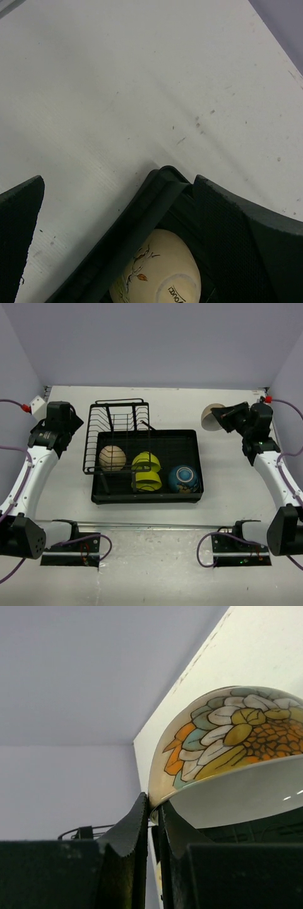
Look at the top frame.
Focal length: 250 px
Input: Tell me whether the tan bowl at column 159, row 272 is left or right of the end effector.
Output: right
